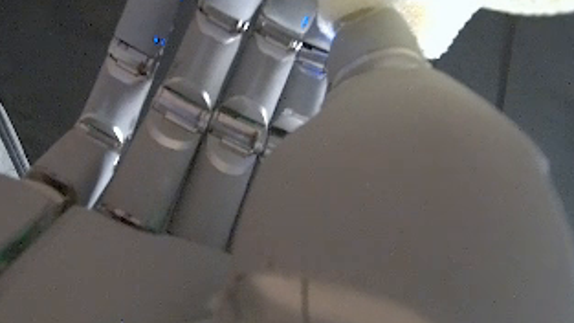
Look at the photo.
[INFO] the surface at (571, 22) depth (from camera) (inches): 21
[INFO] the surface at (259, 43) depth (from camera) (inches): 5
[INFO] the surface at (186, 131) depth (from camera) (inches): 4
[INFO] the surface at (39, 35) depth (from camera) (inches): 22
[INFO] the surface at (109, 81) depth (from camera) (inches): 4
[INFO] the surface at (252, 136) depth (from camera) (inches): 5
